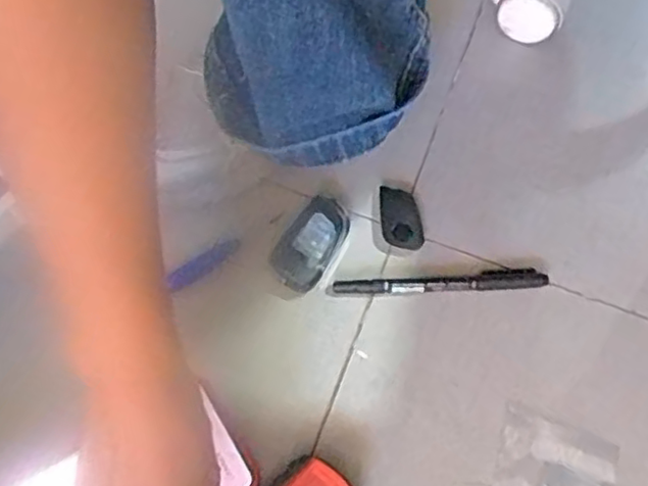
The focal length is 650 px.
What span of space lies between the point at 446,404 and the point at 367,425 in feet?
0.164

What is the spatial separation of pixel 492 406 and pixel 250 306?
16.3cm

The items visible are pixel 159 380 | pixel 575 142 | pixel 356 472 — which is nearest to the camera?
pixel 159 380

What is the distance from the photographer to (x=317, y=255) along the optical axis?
0.425 m

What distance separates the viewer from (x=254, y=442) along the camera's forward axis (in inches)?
15.11

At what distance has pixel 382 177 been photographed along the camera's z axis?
1.505 ft

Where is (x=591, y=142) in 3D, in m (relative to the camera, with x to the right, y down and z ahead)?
(0.197, -0.074, 0.485)

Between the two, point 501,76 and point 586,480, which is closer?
point 586,480

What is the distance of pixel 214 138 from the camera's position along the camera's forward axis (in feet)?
1.341

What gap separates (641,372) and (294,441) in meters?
0.223

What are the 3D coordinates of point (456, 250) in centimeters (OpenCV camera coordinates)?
(8.9, 0.5, 44.0)

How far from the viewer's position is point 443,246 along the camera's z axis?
0.442 m

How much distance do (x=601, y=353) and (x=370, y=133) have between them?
208 millimetres

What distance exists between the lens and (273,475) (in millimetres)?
374

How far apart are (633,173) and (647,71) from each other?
96 mm

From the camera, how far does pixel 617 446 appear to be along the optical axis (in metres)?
0.395

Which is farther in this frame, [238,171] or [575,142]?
[575,142]

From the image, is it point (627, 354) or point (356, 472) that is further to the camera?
point (627, 354)

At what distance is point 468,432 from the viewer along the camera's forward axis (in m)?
0.393

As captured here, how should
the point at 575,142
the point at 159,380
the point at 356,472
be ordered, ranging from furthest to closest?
the point at 575,142 > the point at 356,472 > the point at 159,380

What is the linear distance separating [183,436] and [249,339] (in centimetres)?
12.6

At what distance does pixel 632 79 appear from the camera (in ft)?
1.677

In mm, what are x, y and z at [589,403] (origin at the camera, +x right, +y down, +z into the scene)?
(164, 99, 406)
